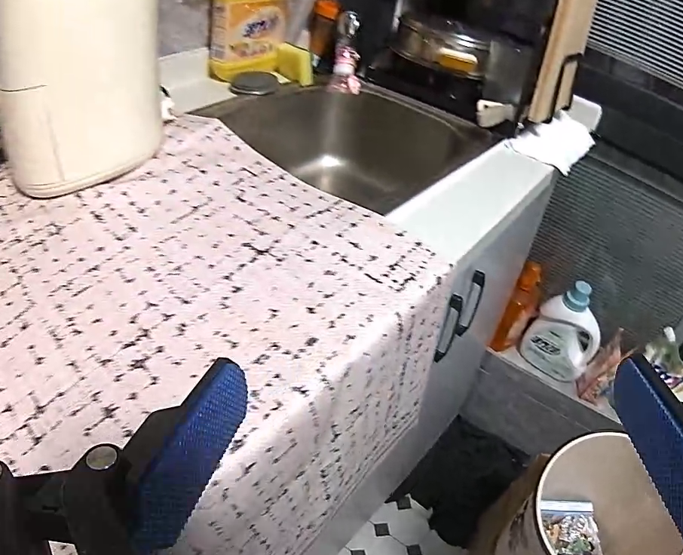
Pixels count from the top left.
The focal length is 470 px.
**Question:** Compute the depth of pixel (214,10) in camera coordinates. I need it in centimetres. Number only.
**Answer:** 67.0

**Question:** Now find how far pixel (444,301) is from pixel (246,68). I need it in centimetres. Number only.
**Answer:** 54.8

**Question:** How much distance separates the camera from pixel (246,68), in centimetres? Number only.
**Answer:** 73.9

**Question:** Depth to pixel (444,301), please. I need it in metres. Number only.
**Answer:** 0.462

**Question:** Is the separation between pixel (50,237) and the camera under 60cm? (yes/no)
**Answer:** Yes

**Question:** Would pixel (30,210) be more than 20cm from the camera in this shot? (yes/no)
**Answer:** Yes

